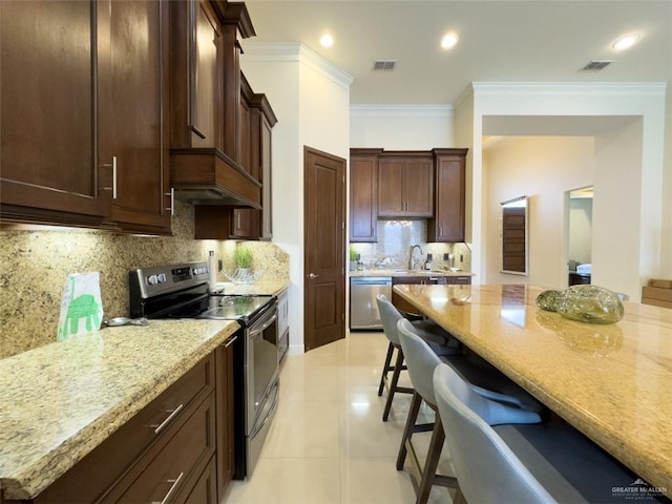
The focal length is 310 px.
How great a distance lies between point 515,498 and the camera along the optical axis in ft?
1.94

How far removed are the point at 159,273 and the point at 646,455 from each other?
2.05 metres

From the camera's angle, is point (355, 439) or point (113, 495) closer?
point (113, 495)

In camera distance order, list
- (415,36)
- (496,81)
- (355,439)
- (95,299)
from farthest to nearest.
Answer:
(496,81), (415,36), (355,439), (95,299)

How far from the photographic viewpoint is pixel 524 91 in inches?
166

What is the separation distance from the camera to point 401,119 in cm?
489

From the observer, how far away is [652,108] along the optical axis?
4258mm

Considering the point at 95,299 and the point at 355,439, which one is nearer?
the point at 95,299

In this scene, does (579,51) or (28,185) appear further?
(579,51)

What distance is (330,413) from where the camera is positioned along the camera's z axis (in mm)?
2291

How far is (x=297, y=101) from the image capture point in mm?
3486

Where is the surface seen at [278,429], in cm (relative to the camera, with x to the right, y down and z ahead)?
(-39, 121, 209)

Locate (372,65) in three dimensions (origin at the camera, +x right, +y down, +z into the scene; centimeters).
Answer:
(44, -228, 376)

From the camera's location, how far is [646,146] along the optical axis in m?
4.26

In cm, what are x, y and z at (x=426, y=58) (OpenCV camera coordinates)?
(107, -229, 363)

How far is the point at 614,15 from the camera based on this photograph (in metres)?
2.99

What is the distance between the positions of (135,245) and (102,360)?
3.07ft

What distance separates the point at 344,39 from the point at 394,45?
565 mm

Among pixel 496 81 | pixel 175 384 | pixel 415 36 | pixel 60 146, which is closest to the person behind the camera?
pixel 60 146

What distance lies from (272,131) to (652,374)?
3.53 meters

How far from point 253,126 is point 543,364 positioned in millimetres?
2909

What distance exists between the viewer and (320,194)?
3.73 meters

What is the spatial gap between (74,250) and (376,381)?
243 cm
